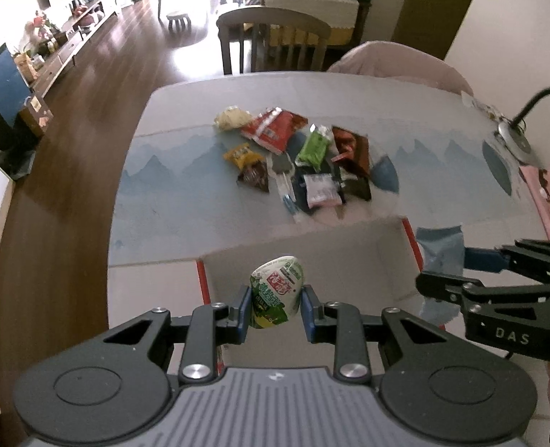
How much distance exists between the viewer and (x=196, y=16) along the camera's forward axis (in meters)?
2.396

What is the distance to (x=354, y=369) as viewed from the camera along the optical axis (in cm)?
6.0

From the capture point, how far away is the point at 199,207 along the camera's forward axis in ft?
1.484

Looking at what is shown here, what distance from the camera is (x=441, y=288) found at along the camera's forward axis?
155 millimetres

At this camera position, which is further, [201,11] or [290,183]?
[201,11]

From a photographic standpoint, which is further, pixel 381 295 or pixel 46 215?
pixel 46 215

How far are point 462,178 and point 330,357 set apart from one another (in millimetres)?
513

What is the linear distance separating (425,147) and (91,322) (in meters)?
1.499

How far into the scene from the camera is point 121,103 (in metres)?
1.665

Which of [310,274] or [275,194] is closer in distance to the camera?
[310,274]

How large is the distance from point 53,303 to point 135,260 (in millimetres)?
1192

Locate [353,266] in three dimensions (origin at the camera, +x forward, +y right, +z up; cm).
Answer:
(41.8, 12.7, -6.9)

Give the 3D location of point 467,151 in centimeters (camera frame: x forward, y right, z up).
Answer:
(57.1, 52.1, 19.7)

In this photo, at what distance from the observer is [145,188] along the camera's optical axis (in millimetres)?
463

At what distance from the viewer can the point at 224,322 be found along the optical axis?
104 mm

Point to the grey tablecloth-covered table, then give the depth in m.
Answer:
(163, 212), 0.444 m

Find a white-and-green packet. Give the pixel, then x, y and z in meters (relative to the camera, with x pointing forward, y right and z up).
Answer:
[276, 291], at (0.141, 0.001, -0.036)

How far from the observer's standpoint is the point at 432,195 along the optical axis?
49.7cm

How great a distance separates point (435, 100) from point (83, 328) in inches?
68.17
